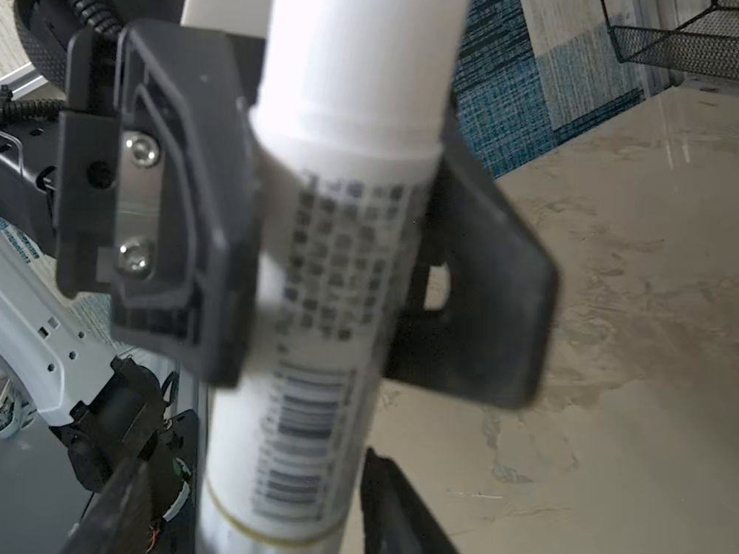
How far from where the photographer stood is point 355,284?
62 mm

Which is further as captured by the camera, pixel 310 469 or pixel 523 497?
pixel 523 497

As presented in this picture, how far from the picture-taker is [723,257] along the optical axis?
499 mm

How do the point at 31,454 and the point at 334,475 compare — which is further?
the point at 31,454

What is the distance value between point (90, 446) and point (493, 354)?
1.394ft

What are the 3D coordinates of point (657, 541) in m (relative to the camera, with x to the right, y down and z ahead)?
(0.159, 0.139, 0.356)

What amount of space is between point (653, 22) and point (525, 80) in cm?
16.0

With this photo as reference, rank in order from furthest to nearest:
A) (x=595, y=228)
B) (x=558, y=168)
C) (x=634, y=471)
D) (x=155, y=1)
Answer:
(x=558, y=168) → (x=595, y=228) → (x=634, y=471) → (x=155, y=1)

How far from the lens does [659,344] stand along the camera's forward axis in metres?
0.455

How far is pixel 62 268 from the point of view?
11.7 cm

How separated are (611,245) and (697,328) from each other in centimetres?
12.0

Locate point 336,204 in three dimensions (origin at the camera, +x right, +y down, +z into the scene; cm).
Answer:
(-0.4, -0.8, 5.7)

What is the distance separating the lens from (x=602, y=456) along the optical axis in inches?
15.81

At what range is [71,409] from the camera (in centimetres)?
37.7

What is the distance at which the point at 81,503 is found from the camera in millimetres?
521

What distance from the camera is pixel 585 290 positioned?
0.521m

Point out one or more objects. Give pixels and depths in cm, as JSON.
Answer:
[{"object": "small white tube", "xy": [340, 268], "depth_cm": 6.1}]

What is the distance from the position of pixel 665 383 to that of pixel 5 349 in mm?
494
